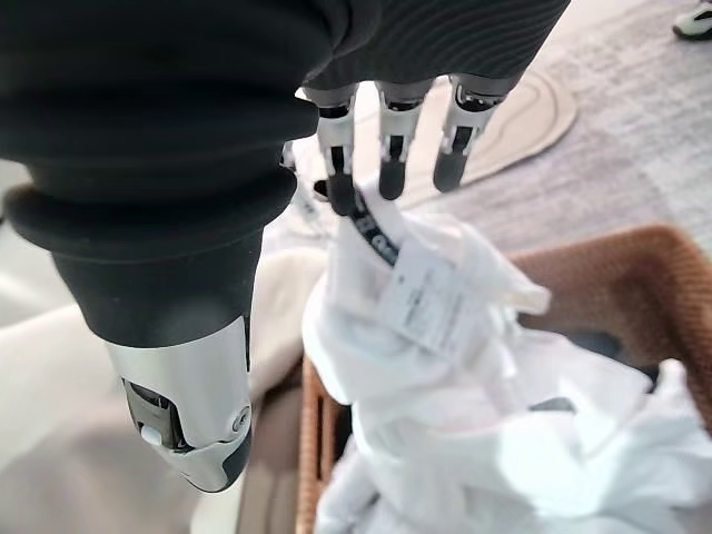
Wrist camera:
Would you say the point at <604, 293> or the point at <415, 463> is farther from the camera? -> the point at <604, 293>
For this image, is the point at <633, 345> less than 0.7 m away from the camera? Reply YES or NO. -> YES
how much behind the point at <392, 130> is the point at <500, 484>
Round it. -> 0.08 m
The point at <356, 20> is less than 0.11 m from camera, true? Reply YES or NO. -> YES
